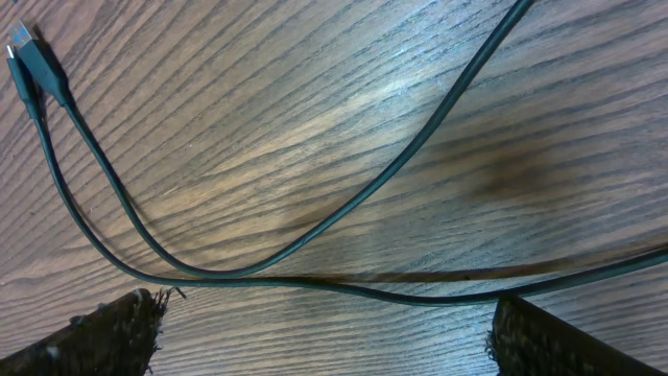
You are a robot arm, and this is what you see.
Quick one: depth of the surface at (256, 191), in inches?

6.6in

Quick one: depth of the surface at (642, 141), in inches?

4.4in

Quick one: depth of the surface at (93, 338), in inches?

2.7in

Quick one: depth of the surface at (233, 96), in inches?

6.3in

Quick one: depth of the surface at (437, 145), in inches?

5.3in

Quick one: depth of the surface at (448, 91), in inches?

5.0in

